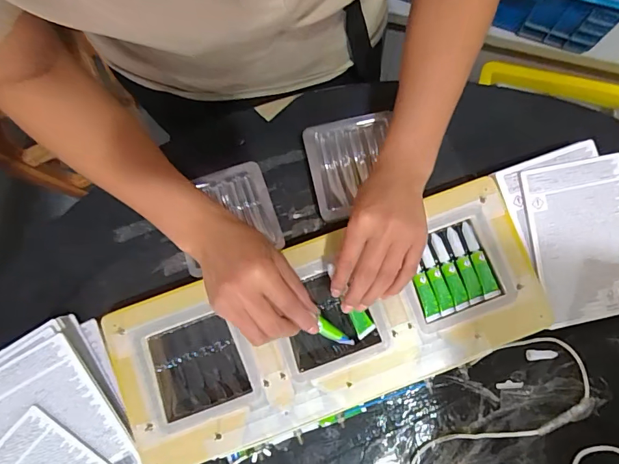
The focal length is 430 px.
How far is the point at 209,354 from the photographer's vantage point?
0.44 metres

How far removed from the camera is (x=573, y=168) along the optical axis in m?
0.43

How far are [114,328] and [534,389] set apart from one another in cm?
43.8

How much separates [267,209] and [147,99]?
204 mm

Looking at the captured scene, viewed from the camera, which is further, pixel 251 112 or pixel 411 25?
pixel 251 112

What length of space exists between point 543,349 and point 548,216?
14.4cm

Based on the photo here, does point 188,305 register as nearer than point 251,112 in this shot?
Yes

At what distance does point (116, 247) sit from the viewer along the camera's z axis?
19.88 inches

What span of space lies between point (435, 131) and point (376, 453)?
0.33 m

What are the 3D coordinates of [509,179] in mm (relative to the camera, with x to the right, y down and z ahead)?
(212, -55, 438)

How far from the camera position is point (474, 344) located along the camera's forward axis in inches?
16.11

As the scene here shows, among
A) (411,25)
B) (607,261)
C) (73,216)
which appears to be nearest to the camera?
(411,25)

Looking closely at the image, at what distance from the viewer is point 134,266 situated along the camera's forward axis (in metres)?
0.50

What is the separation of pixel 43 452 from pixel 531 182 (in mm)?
557

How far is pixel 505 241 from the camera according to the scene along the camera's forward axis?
425 mm

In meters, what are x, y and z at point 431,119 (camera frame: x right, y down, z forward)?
(0.111, -0.101, 0.383)

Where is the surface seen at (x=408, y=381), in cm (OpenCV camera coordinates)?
(9.8, 14.9, 41.1)

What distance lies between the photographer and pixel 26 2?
265mm

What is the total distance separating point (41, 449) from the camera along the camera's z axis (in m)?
0.44

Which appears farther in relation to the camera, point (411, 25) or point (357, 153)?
point (357, 153)

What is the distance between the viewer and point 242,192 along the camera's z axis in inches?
19.33

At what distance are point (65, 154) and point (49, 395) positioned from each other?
23.9 centimetres

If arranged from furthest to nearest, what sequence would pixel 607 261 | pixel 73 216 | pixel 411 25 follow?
pixel 73 216 > pixel 607 261 > pixel 411 25
